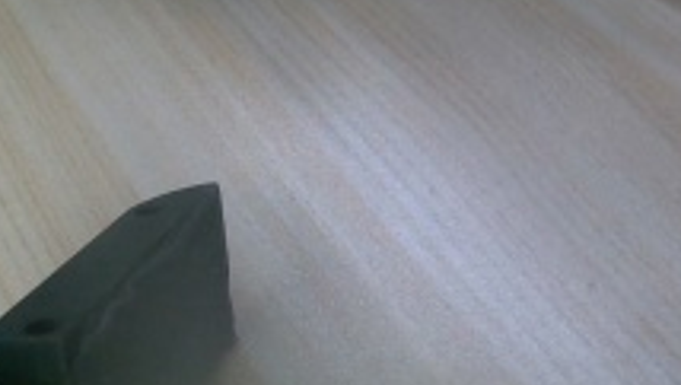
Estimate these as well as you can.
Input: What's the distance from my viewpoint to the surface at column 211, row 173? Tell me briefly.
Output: Roughly 4.7 inches from the viewpoint.
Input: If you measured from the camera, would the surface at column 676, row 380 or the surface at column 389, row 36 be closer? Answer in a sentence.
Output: The closer one is the surface at column 676, row 380.
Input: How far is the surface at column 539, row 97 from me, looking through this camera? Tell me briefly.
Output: 4.6 inches or so.
